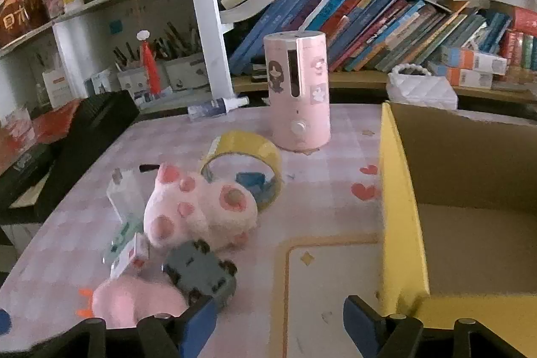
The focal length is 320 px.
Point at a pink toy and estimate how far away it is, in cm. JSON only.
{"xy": [186, 207], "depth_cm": 26.8}
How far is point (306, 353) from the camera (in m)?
0.22
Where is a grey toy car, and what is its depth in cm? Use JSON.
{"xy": [195, 270], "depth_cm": 24.1}
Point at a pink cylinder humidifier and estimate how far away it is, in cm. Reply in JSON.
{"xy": [294, 54], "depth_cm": 34.7}
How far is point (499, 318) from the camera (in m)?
0.12
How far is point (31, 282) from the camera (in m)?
0.30
